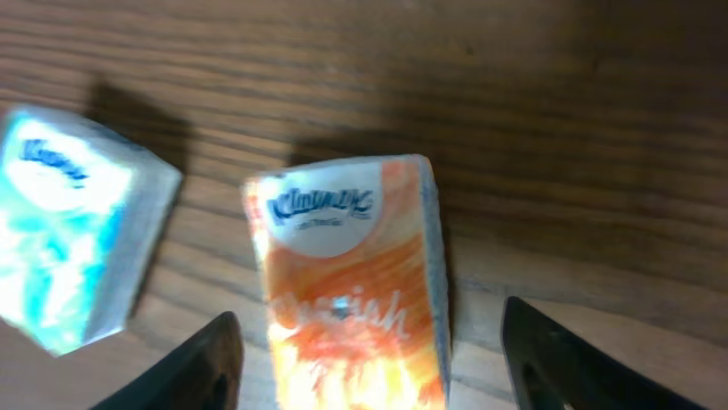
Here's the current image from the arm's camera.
> Am I, at my fingertips, closer than 0.59 in to the orange plastic-wrapped packet?
No
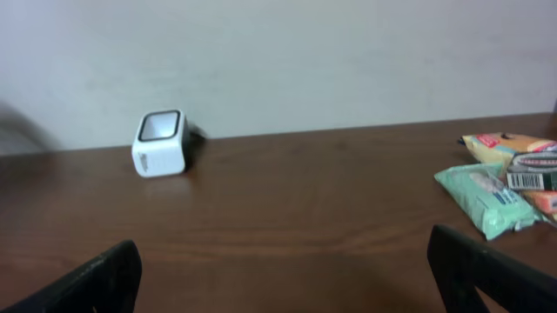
> Am I, at my fingertips, closer than 23 in to the barcode label?
Yes
